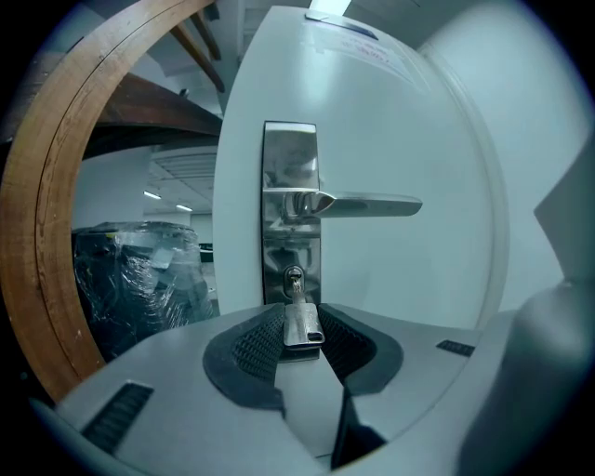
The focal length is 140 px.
how far is the keyhole at [293, 278] from the metal lock plate at [291, 209] in real life
Reply in plain English.
=> It comes to 7.1 cm.
When you look at this picture and think about how far things are from the camera, which would you say is nearer, the metal lock plate at [291, 209] or the lever handle at [358, 204]? Reply in plain English.
=> The nearer one is the lever handle.
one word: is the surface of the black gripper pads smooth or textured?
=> textured
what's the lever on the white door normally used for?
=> opening the door
Range to the keyhole at [293, 278]? Reply in plain English.
=> Its depth is about 14.3 cm.
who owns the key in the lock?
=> Can't tell who owns the key from the photo.
depth of point [363, 158]
Reply in plain English.
=> Around 16.7 cm.
